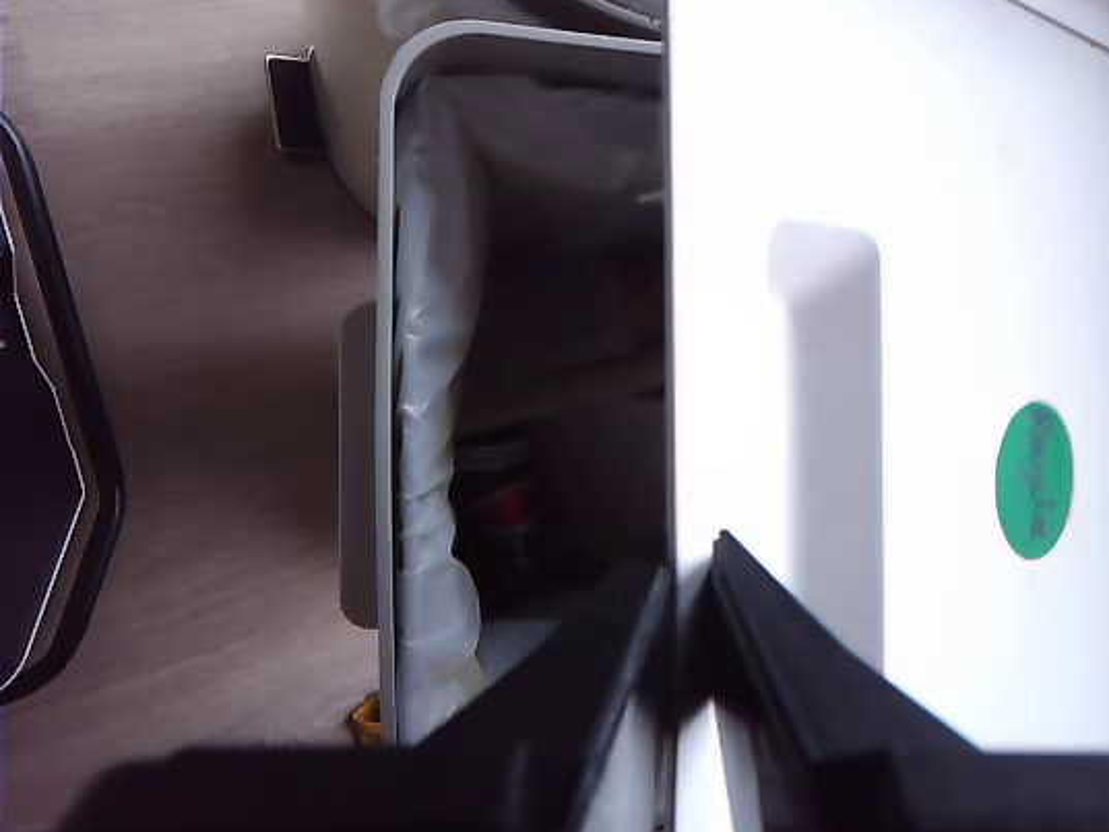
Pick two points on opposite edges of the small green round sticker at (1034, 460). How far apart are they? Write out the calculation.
Physical size: about 3.6 cm
Opposite edges: (1034, 401), (1034, 558)
Apparent size = 558 - 401 = 157 px
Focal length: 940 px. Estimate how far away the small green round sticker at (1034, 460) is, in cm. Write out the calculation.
Distance from the camera = focal length * physical size / apparent size = 940 * 3.6 / 157 = 21.6 cm
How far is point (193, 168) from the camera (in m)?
0.84
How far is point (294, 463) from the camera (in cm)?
87.3
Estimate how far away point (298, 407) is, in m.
0.87
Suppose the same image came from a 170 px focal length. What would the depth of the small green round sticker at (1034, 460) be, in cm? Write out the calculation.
Distance from the camera = focal length * physical size / apparent size = 170 * 3.6 / 157 = 3.9 cm
